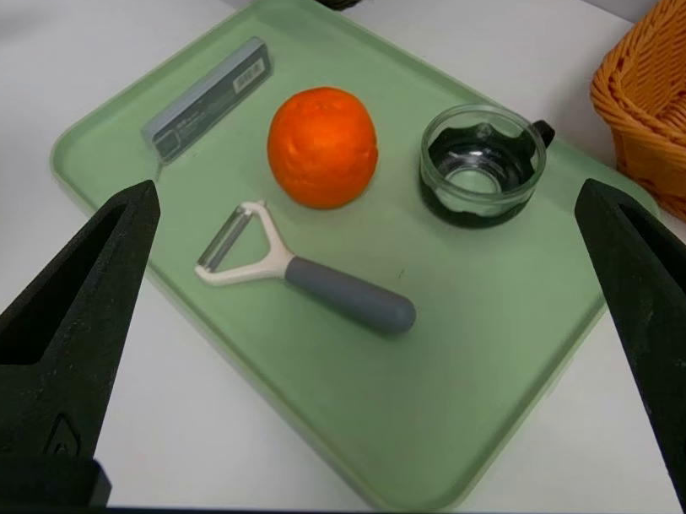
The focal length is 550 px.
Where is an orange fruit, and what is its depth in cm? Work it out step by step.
Position in the image: (323, 140)
Opposite edges: (322, 87), (322, 208)
Apparent size = 208 - 87 = 121 px
True size ≈ 7.8 cm
Depth = focal length · true size / apparent size = 550 · 7.8 / 121 = 35.5 cm
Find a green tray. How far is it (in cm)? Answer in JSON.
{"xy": [409, 404], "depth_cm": 31.4}
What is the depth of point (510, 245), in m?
0.363
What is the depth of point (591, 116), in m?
0.416
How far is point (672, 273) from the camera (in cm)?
9.3
